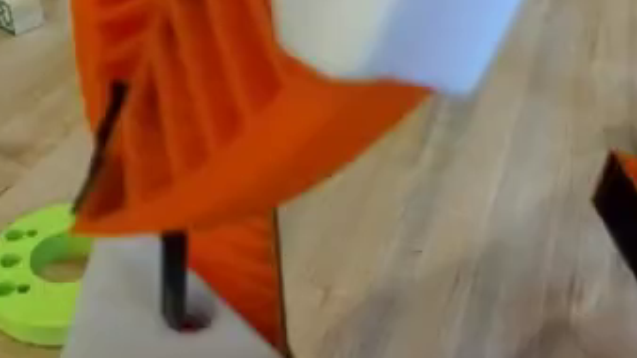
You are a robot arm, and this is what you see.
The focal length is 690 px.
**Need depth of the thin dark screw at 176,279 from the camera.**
14.0 cm

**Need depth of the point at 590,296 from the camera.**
40.0 cm

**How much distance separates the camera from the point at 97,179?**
12.4 cm

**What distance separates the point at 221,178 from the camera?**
10.9 cm

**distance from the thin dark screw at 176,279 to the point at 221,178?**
4.0 cm

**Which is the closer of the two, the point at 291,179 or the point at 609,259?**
The point at 291,179

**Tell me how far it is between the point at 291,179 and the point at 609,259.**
36.4 cm

